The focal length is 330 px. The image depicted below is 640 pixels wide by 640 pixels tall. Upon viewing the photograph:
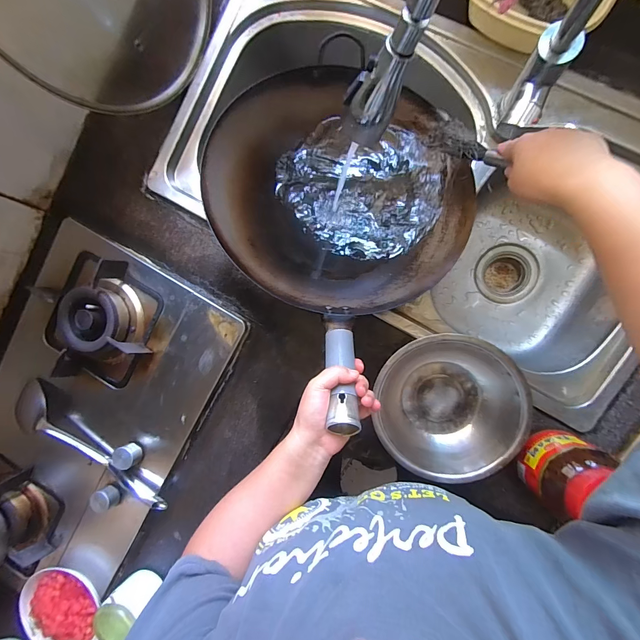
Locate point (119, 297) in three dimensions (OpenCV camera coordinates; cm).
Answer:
(-36.0, -3.7, 58.9)

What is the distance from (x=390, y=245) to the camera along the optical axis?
568 mm

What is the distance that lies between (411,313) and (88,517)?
2.309 ft

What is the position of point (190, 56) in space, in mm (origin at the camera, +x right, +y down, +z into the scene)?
(-221, -441, 594)

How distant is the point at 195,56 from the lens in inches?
23.27

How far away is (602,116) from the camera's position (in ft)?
1.645

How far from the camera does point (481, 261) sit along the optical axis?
679 millimetres

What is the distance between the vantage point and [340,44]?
1.747ft

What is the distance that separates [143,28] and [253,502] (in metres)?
0.744

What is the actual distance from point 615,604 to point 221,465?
528mm

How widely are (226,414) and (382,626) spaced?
42.1cm

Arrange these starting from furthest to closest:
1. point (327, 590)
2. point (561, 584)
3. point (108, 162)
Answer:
1. point (108, 162)
2. point (327, 590)
3. point (561, 584)

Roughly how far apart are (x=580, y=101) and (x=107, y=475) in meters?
0.972

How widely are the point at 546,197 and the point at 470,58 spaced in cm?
34.4

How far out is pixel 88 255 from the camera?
1.995ft

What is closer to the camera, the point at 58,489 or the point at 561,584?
the point at 561,584

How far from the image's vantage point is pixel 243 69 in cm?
60.8

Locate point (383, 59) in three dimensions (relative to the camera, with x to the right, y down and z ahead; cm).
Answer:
(5.7, -23.8, 33.1)

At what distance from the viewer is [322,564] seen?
262mm

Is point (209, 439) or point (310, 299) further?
point (209, 439)

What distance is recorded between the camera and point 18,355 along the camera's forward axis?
0.622 m

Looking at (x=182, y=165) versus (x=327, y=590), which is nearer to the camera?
(x=327, y=590)

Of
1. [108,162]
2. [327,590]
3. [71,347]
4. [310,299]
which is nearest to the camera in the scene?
[327,590]
